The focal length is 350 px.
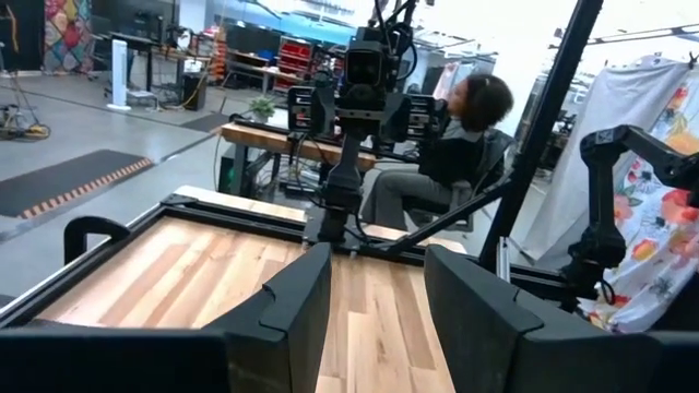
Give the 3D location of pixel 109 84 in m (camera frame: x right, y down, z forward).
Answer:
(-3.646, -1.732, 5.272)

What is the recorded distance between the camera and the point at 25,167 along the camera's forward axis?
2.59m

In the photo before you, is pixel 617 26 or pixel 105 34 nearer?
pixel 617 26

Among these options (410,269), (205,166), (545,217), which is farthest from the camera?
(205,166)

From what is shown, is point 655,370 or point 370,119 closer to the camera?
point 655,370

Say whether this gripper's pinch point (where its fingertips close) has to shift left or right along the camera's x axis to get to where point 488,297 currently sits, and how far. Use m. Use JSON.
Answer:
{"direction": "right", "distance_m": 0.017}

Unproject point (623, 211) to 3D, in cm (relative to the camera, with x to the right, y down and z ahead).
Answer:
(190.1, 8.3, 245.0)

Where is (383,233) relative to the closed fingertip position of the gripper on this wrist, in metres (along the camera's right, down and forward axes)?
(0.068, 0.063, 0.753)

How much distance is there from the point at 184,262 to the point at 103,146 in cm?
338.8

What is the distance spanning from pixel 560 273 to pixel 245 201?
2.665ft

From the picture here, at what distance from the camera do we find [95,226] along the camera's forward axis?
59.6cm

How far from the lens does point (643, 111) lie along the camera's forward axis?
2.40 meters

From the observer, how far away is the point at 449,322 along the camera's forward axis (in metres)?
0.09

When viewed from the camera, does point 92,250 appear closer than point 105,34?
Yes

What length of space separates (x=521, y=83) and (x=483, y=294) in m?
5.25

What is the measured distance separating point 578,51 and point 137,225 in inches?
34.94

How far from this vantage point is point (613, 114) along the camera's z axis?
104.32 inches

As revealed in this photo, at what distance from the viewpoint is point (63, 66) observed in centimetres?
487.9

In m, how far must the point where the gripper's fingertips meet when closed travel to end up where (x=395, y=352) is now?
0.47

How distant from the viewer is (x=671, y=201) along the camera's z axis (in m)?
2.15

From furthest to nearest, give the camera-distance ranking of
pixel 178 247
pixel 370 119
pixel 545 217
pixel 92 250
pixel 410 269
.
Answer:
pixel 545 217 > pixel 410 269 > pixel 178 247 > pixel 92 250 > pixel 370 119

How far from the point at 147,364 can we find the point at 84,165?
11.638 feet

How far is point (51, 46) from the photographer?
476.1cm

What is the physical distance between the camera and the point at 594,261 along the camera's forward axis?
0.80m

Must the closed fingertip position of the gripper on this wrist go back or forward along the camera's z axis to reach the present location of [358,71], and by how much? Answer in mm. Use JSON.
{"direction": "forward", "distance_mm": 369}

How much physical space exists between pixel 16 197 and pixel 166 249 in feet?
7.76

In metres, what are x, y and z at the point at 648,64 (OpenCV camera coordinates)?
(2.090, -0.948, 2.463)
